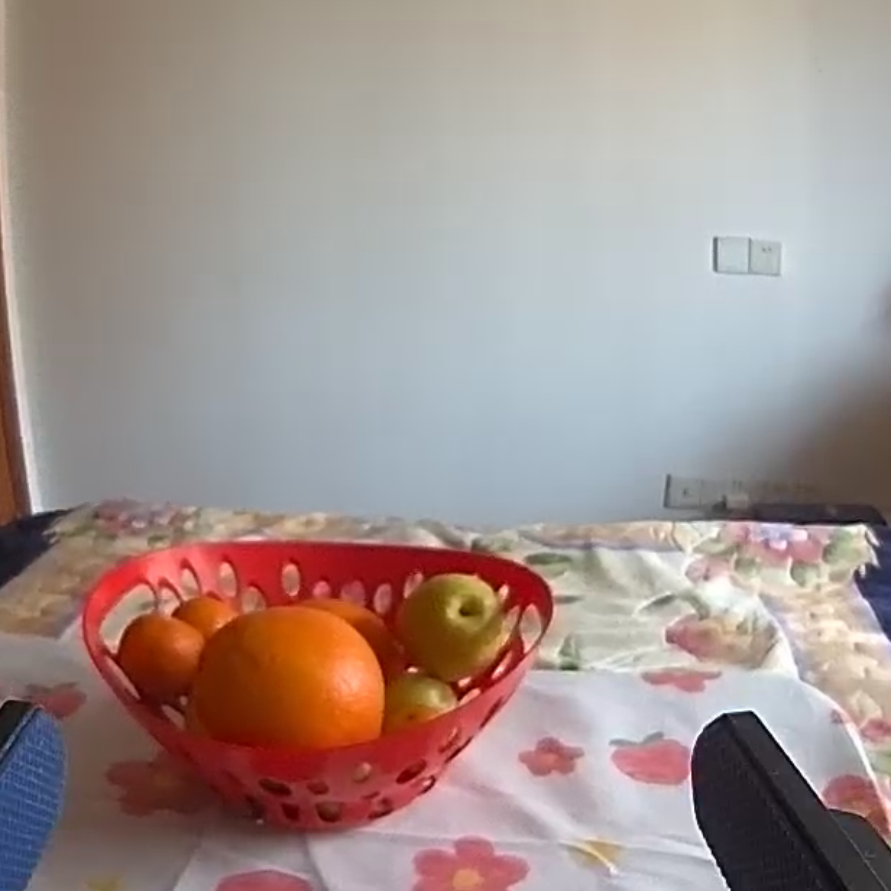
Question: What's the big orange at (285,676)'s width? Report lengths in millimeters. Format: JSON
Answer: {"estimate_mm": 82}

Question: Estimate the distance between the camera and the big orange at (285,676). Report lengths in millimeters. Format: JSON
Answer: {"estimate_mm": 364}

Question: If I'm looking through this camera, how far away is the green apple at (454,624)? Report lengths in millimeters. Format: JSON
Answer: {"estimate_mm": 459}

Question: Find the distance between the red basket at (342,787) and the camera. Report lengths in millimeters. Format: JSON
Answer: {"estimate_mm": 380}

